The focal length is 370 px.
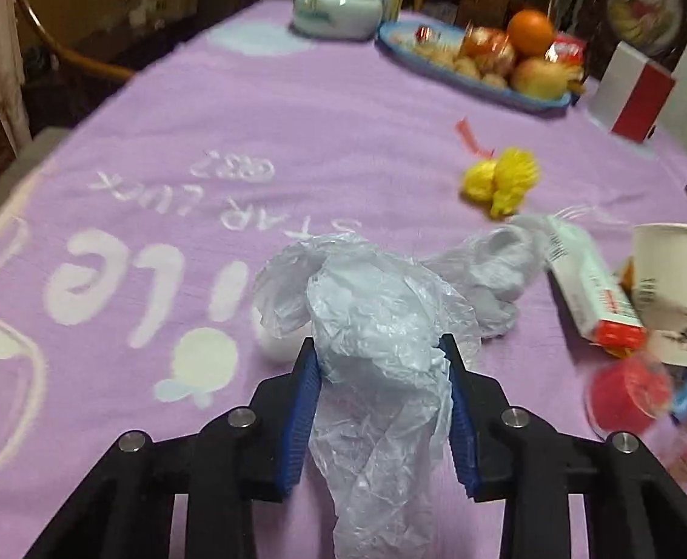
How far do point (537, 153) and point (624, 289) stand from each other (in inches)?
7.75

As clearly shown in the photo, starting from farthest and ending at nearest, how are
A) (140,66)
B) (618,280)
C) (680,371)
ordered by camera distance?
1. (140,66)
2. (618,280)
3. (680,371)

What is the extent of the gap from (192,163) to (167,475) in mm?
231

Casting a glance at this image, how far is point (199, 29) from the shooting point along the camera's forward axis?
173.3cm

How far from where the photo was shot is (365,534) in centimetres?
8.9

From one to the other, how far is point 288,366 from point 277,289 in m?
0.052

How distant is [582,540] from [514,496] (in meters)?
0.139

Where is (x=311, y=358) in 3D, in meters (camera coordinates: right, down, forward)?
(-0.009, 0.023, 0.107)

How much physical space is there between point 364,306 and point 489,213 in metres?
0.190

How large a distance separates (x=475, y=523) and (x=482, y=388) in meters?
0.091

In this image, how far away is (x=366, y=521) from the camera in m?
0.090

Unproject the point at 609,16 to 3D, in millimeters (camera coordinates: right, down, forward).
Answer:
(443, -445, 394)

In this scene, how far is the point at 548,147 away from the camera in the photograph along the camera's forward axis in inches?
13.93

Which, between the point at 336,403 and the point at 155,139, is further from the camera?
the point at 155,139

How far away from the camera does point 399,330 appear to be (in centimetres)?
10.6

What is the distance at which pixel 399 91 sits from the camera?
376mm

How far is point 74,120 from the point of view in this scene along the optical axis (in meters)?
0.727

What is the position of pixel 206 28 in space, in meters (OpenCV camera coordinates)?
(-0.856, -1.446, 1.744)

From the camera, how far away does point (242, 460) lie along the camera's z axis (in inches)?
2.74

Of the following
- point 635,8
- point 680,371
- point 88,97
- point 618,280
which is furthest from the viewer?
point 88,97

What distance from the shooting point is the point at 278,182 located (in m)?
0.247

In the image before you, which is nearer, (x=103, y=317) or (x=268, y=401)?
(x=268, y=401)
